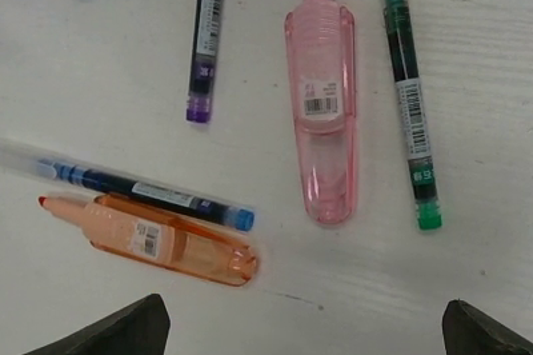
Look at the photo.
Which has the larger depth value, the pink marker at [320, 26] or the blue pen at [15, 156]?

blue pen

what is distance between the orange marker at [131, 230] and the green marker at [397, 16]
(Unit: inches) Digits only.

5.8

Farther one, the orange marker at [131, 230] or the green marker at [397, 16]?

orange marker

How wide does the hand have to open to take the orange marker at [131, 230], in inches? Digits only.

1.0

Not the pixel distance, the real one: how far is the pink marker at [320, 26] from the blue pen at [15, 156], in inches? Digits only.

6.8

